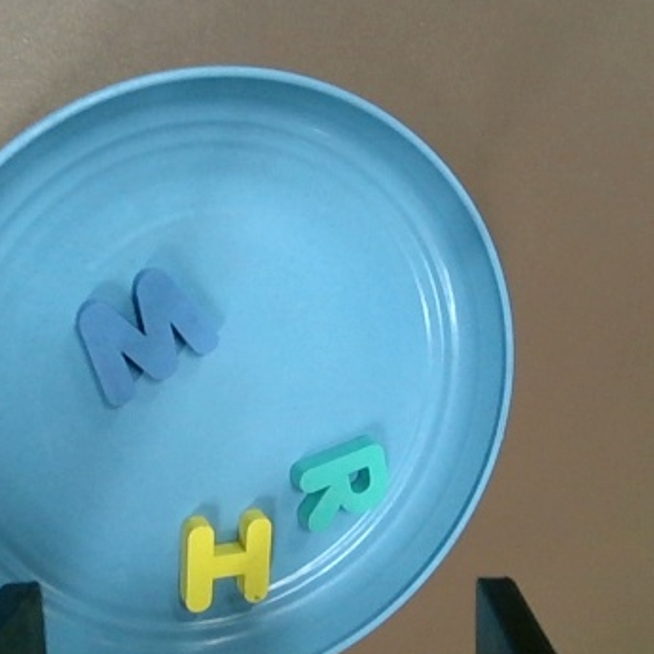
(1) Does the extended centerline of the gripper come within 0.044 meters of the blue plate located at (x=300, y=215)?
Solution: No.
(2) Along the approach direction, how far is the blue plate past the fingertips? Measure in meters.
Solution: 0.088
